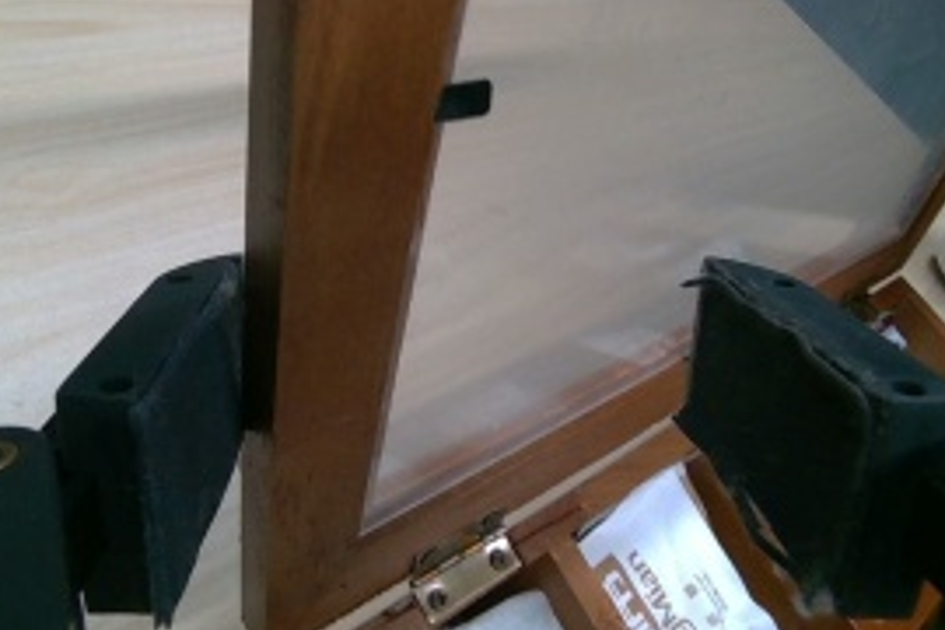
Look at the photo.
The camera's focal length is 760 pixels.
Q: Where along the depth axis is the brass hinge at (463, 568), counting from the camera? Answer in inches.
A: 5.9 in
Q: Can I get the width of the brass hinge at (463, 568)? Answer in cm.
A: 1.2 cm
